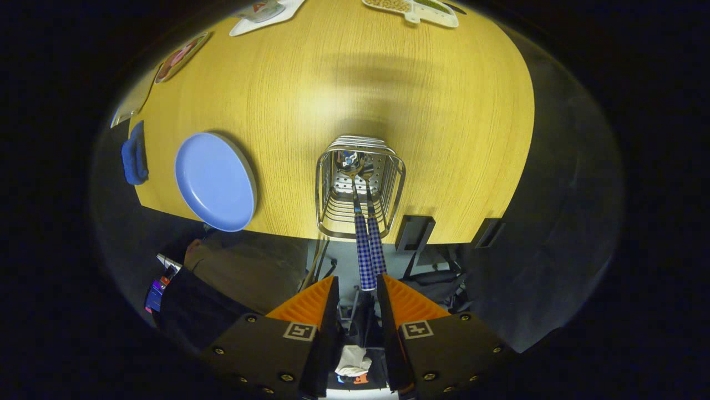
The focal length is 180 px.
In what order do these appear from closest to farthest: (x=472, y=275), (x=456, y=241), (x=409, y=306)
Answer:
1. (x=409, y=306)
2. (x=456, y=241)
3. (x=472, y=275)

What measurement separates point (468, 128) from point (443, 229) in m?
0.213

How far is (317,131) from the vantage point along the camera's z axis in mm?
227

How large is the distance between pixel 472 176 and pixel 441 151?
0.257 feet

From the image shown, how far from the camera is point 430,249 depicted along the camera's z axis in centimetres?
131.2

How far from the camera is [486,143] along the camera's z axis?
21.7 centimetres

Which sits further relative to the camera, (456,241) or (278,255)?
(278,255)

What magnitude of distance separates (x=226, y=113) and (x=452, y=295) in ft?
4.350

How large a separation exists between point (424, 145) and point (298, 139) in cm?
17.9

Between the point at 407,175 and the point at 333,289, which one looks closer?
the point at 333,289

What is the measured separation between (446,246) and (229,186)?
4.319 feet

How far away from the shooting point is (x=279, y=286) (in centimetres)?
37.2

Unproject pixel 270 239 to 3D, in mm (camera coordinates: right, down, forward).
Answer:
(-258, 109, 480)

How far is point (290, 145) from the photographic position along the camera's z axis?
23.9 centimetres

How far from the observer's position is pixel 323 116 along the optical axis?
0.702 ft

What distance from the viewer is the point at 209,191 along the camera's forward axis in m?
0.277

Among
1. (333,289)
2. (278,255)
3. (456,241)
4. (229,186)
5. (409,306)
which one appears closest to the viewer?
(409,306)

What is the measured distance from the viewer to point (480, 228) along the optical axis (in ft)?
1.045

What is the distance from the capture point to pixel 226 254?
14.29 inches

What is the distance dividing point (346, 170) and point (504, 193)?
11.80 inches

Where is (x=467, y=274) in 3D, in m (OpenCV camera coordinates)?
(0.655, 0.461, 0.881)

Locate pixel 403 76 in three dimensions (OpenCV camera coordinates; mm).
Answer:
(59, -197, 174)

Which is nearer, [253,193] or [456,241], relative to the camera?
[253,193]
